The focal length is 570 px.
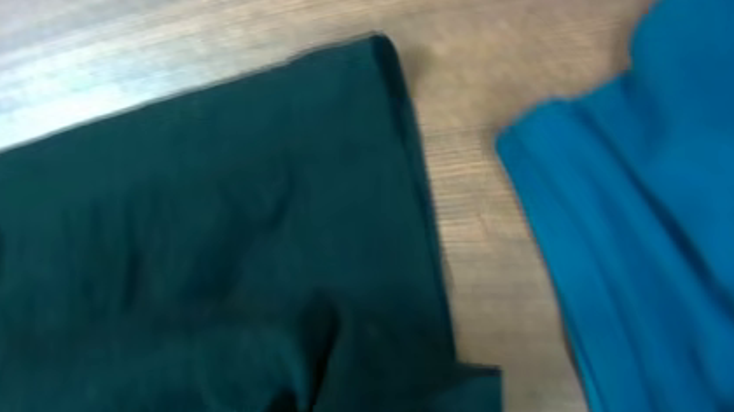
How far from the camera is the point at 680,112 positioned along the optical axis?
225 mm

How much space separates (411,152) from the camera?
0.267 m

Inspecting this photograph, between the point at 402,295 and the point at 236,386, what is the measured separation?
0.293 feet

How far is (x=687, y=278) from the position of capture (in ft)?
0.726

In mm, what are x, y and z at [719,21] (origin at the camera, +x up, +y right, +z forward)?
(69, 131, 227)

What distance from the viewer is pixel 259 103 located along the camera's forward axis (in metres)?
0.287

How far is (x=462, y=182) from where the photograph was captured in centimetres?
25.9

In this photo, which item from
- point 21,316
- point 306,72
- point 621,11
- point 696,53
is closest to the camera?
point 696,53

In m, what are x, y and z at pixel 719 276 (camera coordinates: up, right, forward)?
(-0.026, 0.127, 0.219)

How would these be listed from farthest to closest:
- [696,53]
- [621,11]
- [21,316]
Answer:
[21,316], [621,11], [696,53]

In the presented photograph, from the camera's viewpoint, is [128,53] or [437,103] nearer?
[437,103]

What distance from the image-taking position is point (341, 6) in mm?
285

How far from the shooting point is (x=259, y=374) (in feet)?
0.853

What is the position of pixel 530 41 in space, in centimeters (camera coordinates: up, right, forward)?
(7.3, 7.1, 26.0)

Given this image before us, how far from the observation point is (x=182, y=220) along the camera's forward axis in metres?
0.287

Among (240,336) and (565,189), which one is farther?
(240,336)

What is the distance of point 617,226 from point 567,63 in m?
0.074

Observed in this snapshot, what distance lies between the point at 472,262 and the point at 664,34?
4.60 inches

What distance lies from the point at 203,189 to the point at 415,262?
11.5 centimetres

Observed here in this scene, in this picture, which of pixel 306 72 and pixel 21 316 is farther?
pixel 21 316

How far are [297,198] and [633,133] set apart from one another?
0.479 feet

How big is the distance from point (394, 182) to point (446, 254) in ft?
0.132

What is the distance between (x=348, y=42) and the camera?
27.6 cm
